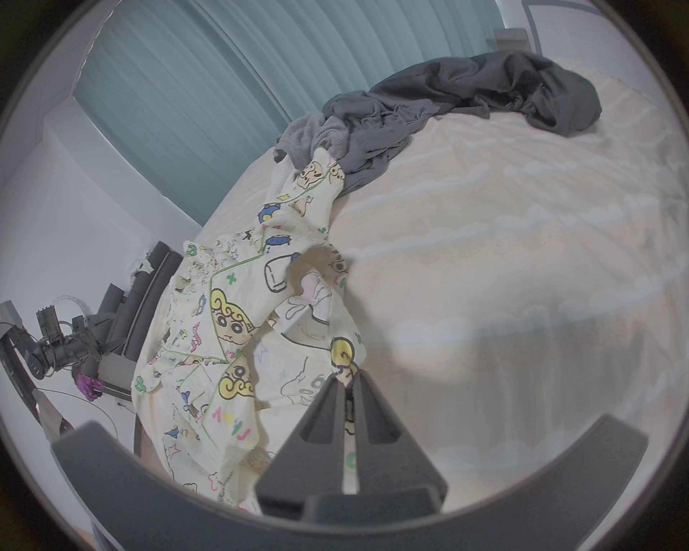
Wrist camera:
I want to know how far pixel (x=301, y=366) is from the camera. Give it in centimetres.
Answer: Approx. 11.9 cm
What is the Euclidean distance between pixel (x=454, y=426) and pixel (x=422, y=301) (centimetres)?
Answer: Approx. 7.9 cm
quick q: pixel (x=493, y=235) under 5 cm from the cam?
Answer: No
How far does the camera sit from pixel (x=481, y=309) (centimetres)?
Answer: Approx. 9.9 cm
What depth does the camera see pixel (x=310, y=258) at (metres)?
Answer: Approx. 0.132 m
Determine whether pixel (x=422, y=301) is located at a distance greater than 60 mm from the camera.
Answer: Yes
